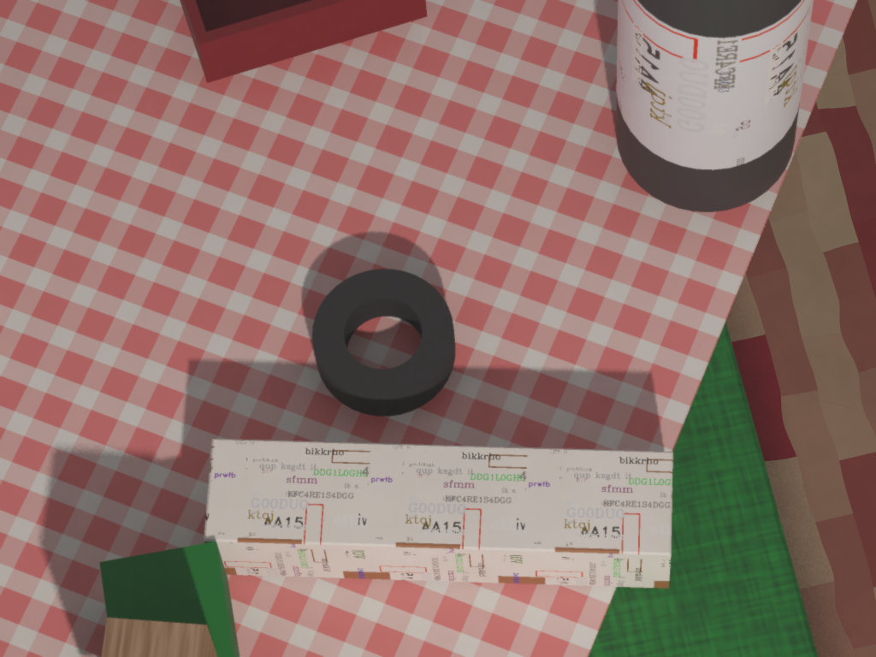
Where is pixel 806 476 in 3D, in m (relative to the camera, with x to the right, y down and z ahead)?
(0.256, 0.103, 2.212)

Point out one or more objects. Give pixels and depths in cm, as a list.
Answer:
- box [441, 512]: 124.2 cm

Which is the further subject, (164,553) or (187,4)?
(187,4)

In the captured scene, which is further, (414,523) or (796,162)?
(796,162)

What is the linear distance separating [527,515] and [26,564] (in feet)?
0.680

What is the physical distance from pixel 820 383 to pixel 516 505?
1026mm

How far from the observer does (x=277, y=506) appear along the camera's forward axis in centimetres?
124.7

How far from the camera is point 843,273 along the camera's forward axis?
2.273 metres

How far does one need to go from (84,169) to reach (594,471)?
269 millimetres

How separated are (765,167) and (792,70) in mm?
70

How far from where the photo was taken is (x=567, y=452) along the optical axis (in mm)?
1251

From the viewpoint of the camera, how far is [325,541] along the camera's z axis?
4.067 ft

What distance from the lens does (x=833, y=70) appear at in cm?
234.0

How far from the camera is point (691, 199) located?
52.19 inches

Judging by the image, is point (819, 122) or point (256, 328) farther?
point (819, 122)

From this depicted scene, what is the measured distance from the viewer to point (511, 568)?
4.116 ft

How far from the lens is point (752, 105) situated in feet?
4.112

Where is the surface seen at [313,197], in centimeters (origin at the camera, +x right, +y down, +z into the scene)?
(-5.3, -5.6, 134.6)
